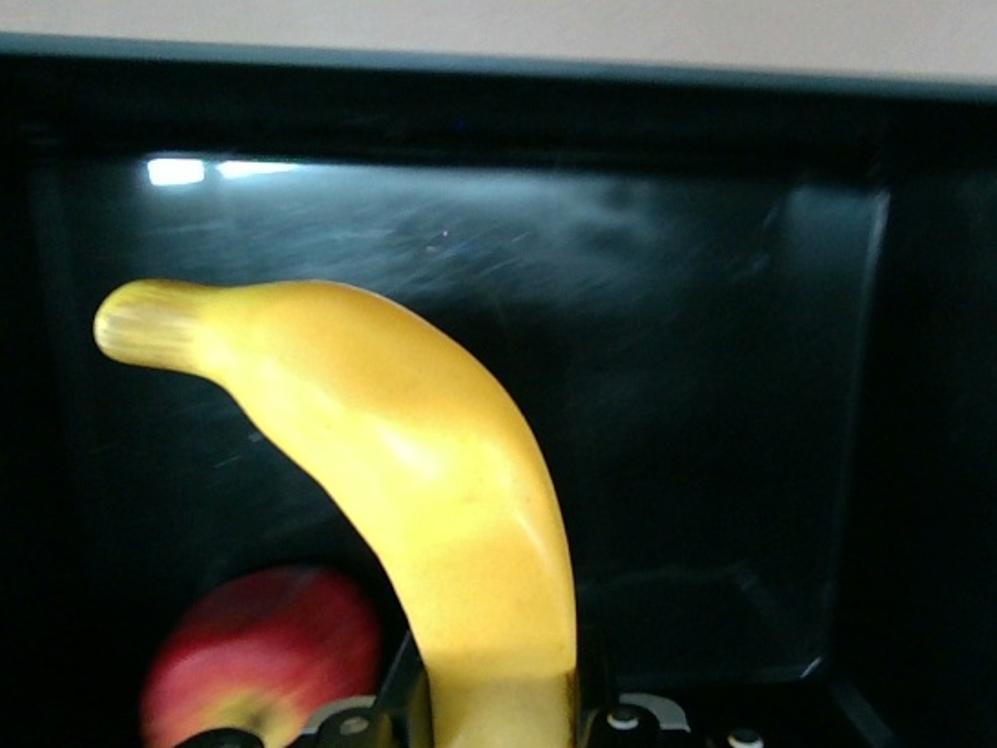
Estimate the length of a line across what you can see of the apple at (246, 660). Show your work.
Actual span ≈ 7.6 cm
Endpoints: (151, 663), (379, 656)
Span in the image = √((379 - 151)² + (663 - 656)²) = 228 px
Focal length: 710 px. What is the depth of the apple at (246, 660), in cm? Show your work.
Depth = focal length · actual span / span in the image = 710 · 7.6 / 228 = 23.7 cm
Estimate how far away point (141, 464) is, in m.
0.264
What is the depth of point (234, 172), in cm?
24.2
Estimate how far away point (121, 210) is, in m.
0.242
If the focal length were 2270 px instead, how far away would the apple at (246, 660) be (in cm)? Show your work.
Depth = focal length · actual span / span in the image = 2270 · 7.6 / 228 = 75.7 cm
